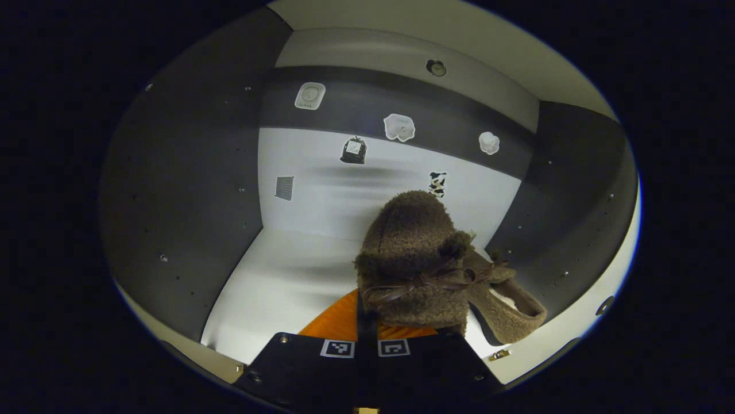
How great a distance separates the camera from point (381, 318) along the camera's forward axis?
0.09 metres

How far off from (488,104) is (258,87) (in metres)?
0.34

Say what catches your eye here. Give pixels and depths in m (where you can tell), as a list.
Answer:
- brown fuzzy shoe [411, 253]
- white shelf [275, 287]: 0.204 m

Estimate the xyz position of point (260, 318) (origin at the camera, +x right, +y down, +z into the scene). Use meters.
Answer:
(-0.131, 0.152, 0.157)

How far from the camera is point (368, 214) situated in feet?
0.98

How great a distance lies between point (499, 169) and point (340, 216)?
0.30 metres

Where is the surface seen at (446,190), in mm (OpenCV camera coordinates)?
(129, -33, 285)

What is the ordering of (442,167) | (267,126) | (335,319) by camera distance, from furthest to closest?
(442,167), (267,126), (335,319)

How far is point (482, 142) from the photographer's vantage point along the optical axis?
24.0cm

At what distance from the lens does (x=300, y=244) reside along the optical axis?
0.957 feet

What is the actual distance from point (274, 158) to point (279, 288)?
207mm

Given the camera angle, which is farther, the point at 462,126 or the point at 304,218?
the point at 304,218

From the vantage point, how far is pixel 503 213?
32.0 cm

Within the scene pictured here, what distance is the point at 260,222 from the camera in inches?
11.11

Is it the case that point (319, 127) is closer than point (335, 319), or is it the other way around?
point (335, 319)

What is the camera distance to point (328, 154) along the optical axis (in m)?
0.24

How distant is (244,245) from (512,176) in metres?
0.49

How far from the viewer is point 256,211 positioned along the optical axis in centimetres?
26.2
